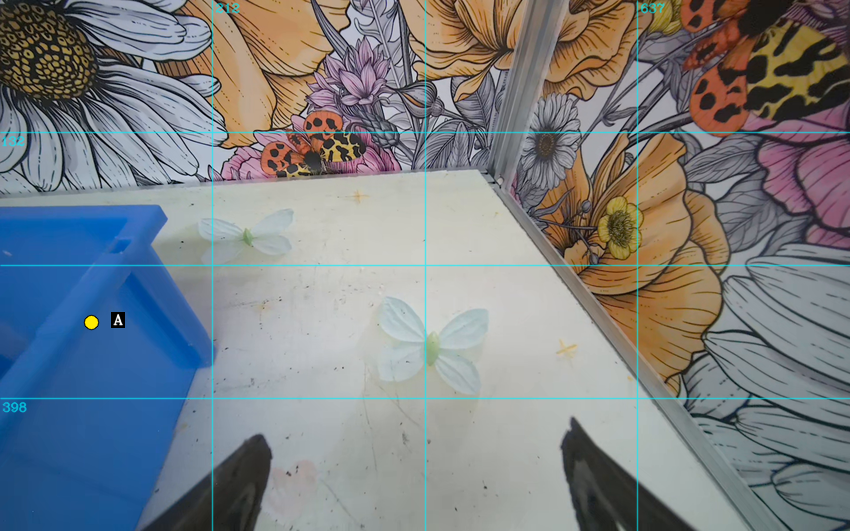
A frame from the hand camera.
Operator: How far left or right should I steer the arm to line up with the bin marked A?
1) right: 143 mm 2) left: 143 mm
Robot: 2
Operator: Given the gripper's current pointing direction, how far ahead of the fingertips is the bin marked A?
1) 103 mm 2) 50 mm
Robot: 2
